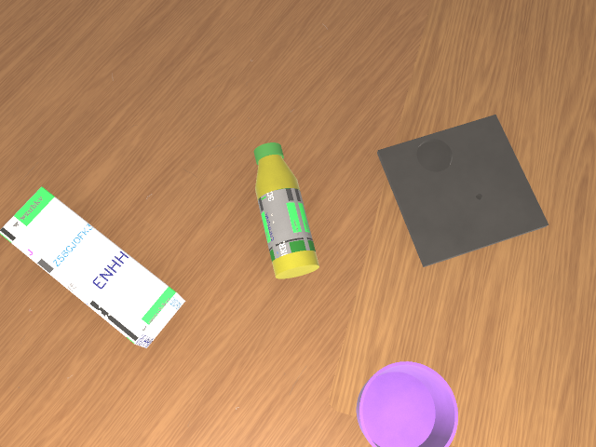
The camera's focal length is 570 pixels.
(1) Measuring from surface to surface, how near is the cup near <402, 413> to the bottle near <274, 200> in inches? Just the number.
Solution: 4.5
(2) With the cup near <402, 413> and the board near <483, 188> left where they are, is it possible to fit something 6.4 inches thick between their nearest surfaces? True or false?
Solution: False.
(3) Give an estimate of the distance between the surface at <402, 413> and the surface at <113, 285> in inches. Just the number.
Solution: 11.9
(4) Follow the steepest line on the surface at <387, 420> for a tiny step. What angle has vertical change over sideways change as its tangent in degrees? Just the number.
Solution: 0
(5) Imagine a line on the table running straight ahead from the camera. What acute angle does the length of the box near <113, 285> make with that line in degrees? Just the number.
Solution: 56
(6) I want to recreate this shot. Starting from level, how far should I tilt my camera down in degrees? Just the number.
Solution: 73
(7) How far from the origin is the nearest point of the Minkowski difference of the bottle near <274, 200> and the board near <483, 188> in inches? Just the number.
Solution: 3.9
